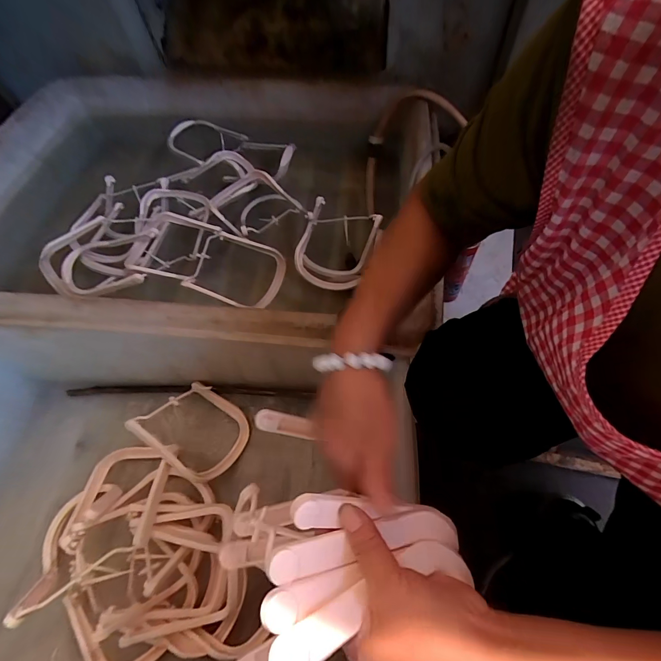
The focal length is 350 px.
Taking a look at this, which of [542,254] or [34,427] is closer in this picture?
[542,254]

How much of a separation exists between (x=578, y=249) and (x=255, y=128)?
1.253m

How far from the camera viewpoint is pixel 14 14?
0.942 m

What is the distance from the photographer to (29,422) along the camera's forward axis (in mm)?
776

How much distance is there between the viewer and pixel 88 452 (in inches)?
31.42

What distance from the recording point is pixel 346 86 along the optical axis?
45.68 inches

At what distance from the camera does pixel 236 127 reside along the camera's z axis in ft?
3.978

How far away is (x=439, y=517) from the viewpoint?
295 millimetres

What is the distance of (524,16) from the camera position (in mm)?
873

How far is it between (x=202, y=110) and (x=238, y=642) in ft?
4.607

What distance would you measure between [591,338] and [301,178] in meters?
1.008

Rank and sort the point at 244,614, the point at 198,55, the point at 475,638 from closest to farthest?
the point at 475,638 < the point at 244,614 < the point at 198,55

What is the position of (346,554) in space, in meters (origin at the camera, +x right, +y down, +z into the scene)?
(0.013, 0.166, 0.261)

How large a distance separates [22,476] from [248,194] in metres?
0.797

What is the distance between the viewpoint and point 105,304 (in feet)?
2.122

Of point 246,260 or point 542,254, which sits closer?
point 542,254

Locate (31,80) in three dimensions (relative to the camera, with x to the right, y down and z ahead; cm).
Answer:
(-88.8, -75.0, 107.6)

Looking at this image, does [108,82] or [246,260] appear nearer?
[246,260]

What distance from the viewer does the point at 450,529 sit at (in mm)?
294

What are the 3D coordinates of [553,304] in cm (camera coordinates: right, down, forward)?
(17.4, -2.1, 26.2)

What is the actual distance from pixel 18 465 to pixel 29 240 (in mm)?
560

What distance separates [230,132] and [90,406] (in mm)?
870

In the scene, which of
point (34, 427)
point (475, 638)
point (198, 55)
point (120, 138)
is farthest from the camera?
point (120, 138)
